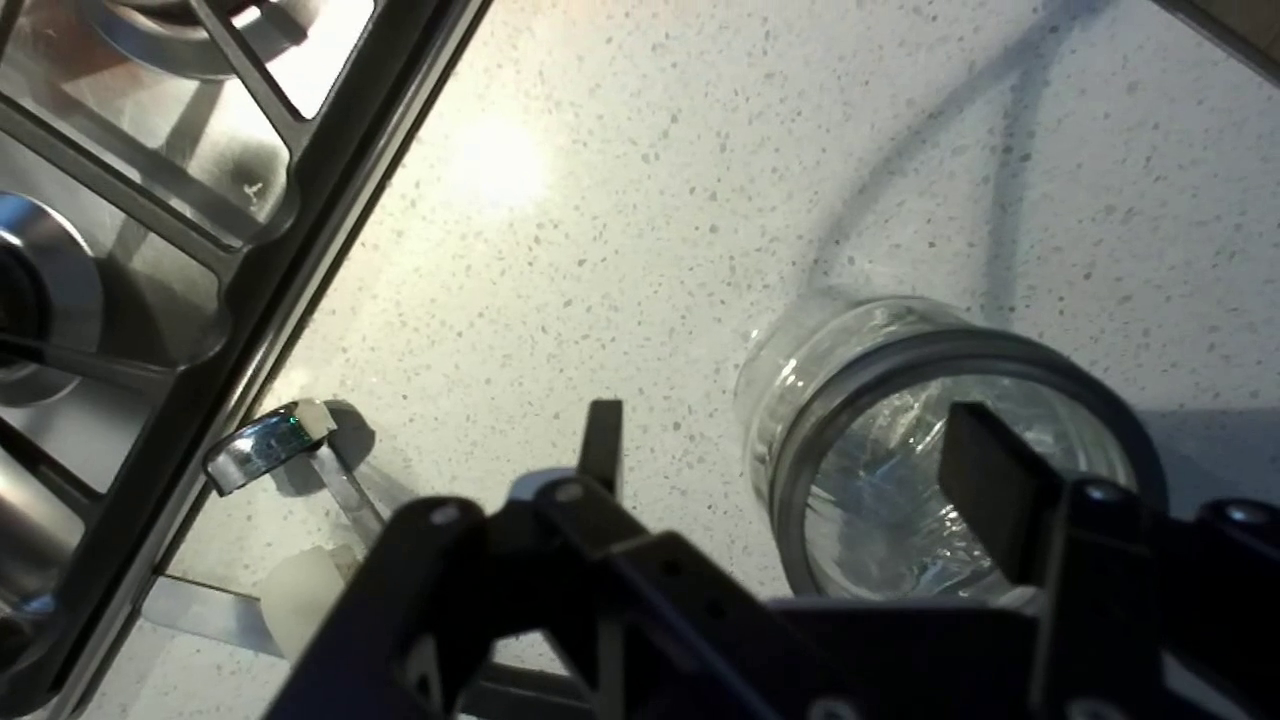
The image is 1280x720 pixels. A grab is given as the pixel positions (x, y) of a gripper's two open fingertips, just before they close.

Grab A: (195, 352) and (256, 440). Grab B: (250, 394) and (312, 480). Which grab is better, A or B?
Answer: B

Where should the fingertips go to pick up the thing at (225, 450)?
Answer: [[256, 397], [309, 475]]

